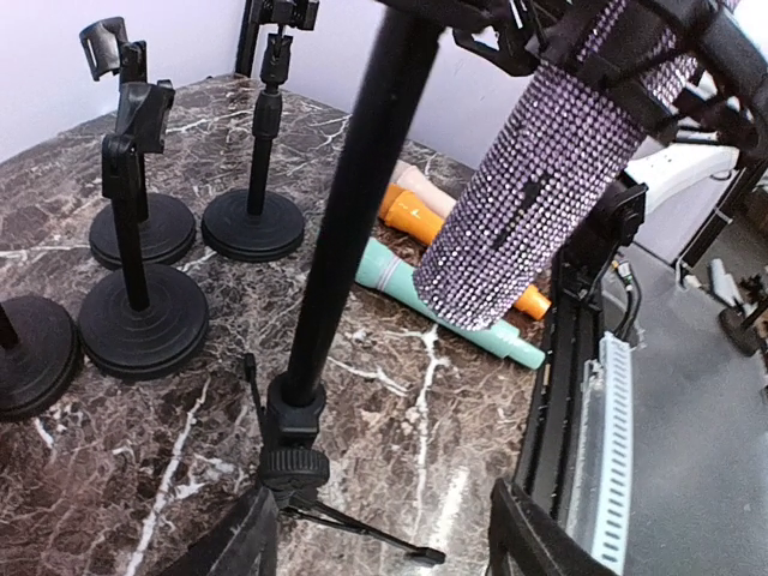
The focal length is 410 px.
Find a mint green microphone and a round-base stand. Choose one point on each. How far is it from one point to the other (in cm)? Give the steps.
Mint green microphone: at (382, 273), depth ~ 37.5 cm
Round-base stand: at (241, 237), depth ~ 37.7 cm
Difference across the image ~ 13.8 cm
Depth difference = 37.7 - 37.5 = 0.2 cm
Straight-line distance = sqrt(difference across the image**2 + depth difference**2) = sqrt(13.8**2 + 0.2**2) = 13.8 cm
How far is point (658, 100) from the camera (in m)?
0.079
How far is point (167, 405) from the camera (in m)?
0.261
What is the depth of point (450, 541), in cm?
24.5
